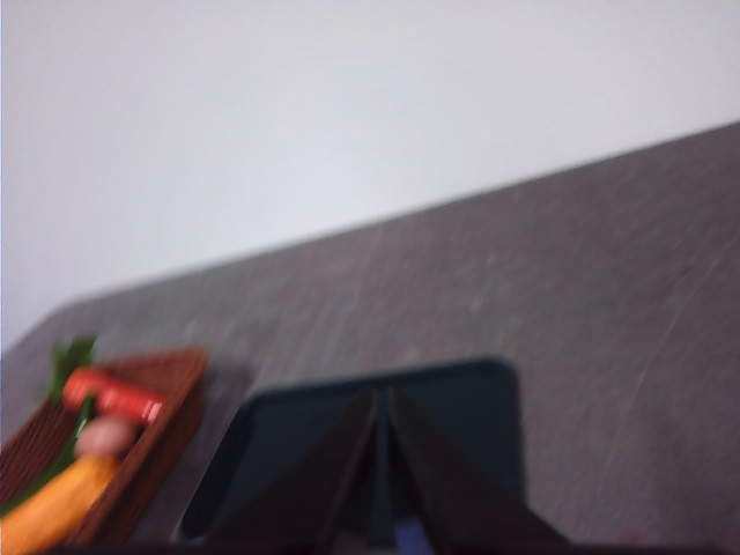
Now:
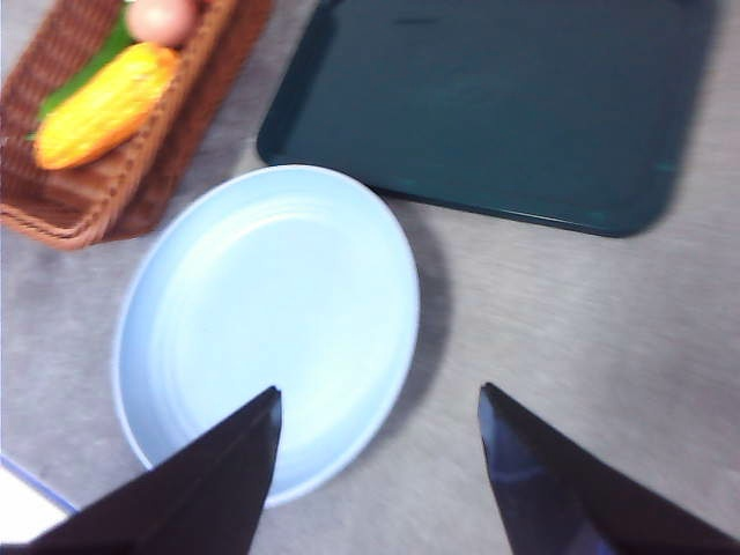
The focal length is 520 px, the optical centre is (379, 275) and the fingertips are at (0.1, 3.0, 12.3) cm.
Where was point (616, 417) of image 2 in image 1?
out of view
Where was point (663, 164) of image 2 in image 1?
[507, 480]
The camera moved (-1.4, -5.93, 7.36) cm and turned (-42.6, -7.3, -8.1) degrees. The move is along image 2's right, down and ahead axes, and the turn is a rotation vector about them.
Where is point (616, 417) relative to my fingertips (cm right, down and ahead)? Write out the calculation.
Match in image 1: out of view, so can't triangulate
Depth by eye ≈ 23.8 cm
Right of the camera = (x - centre x) * depth / focal length = (616 - 379) * 23.8 / 520 = 10.8 cm
Down from the camera = (y - centre y) * depth / focal length = (417 - 275) * 23.8 / 520 = 6.5 cm
Offset = (right, down, depth) - fingertips = (10.8, 6.5, 23.8) - (0.1, 3.0, 12.3) = (10.7, 3.5, 11.5) cm
Between the fingers? no
